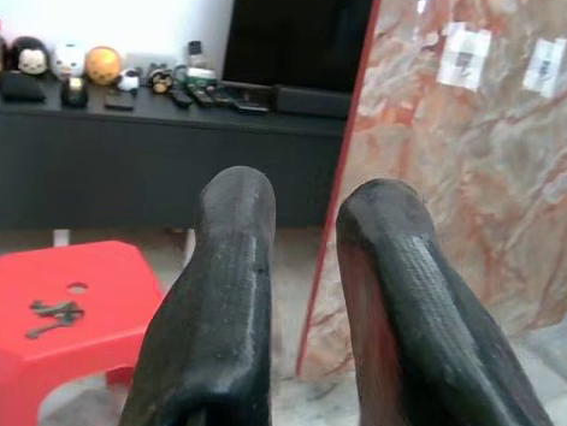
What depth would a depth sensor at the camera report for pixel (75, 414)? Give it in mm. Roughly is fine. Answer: Approximately 1060 mm.
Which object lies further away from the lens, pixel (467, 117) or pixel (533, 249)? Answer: Pixel (533, 249).
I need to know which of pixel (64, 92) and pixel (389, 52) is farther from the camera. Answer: Pixel (64, 92).
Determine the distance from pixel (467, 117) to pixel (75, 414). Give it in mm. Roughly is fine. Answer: Approximately 1014 mm.
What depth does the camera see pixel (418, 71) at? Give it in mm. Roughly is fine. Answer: Approximately 804 mm.
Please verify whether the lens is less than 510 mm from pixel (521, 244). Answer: No.
